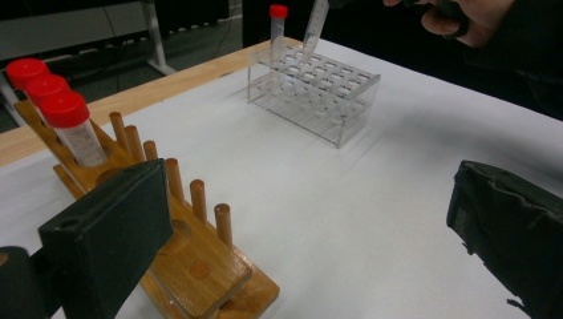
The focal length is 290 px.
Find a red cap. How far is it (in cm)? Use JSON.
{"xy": [63, 108], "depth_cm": 15.4}
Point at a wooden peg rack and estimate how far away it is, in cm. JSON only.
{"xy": [202, 282], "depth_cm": 13.7}
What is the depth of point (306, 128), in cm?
38.1
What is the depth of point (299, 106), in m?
0.378
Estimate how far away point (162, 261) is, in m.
0.143
